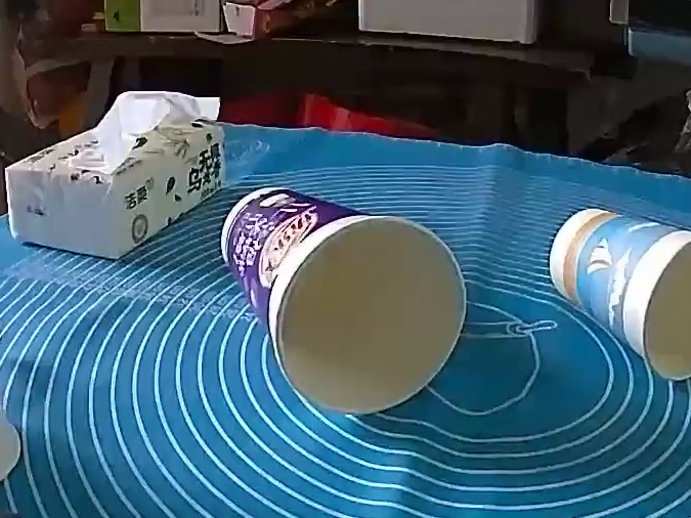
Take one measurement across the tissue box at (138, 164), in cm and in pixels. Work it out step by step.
Real size ≈ 15.4 cm
Edges: (20, 242), (218, 113)
Size in the image = √((218 - 20)² + (242 - 113)²) = 236 px
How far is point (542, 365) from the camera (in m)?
0.341
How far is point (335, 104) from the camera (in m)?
1.169
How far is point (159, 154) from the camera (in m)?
0.462
